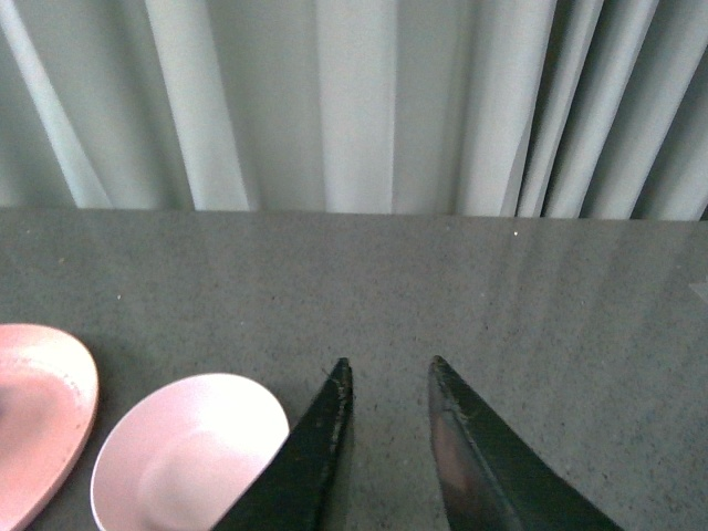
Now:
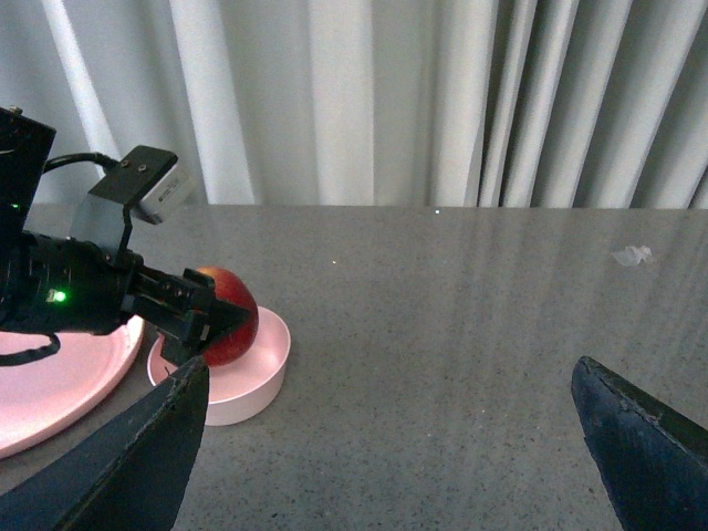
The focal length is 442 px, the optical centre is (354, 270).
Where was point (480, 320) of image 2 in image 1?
[536, 385]
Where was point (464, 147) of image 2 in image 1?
[505, 149]
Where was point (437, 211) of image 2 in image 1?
[468, 223]
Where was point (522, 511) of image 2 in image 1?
out of view
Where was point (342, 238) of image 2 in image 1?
[354, 260]
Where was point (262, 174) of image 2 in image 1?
[259, 176]
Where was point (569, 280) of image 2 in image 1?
[640, 324]
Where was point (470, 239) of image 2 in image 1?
[511, 263]
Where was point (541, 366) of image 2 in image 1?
[626, 463]
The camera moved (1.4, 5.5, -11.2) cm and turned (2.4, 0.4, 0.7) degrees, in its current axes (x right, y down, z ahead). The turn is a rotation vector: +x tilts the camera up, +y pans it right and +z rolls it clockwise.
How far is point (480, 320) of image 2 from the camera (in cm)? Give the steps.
In image 1: (536, 385)
Lens distortion: small
With the camera's turn undone = (536, 385) rotated by (-2.4, -0.4, -0.7) degrees = (536, 402)
Parallax in y = 402 - 320 = 82 px
Pixels from centre = 402 - 270 = 132 px
Depth = (focal length * move down - pixels from centre * move ahead) / parallax = (442 * 5.5 - 132 * (-11.2)) / 82 = (2431 - (-1478.4)) / 82 = 3909.4 / 82 = 47.7 cm
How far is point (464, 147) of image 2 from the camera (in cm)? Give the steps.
In image 1: (505, 149)
Lens distortion: small
With the camera's turn undone = (505, 149) rotated by (-2.4, -0.4, -0.7) degrees = (499, 167)
Parallax in x = 499 - 464 = 35 px
Pixels from centre = 499 - 354 = 145 px
Depth = (focal length * move right - pixels from centre * move ahead) / parallax = (442 * 1.4 - 145 * (-11.2)) / 35 = (618.8 - (-1624)) / 35 = 2242.8 / 35 = 64.1 cm
